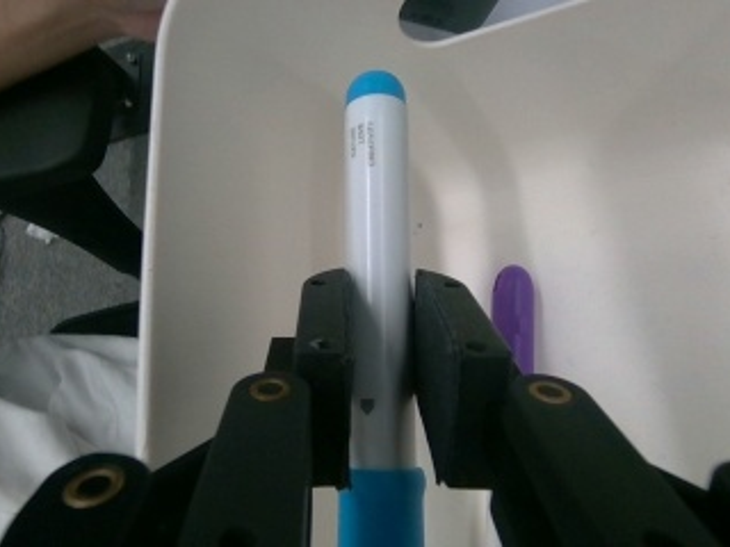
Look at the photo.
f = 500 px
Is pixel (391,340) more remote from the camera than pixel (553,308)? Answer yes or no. No
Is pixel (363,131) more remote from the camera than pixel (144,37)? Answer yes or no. No
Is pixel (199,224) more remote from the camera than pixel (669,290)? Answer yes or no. No
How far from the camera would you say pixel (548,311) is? 7.9 in
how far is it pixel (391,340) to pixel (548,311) 5.0 in
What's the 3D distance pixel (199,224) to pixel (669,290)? 6.8 in
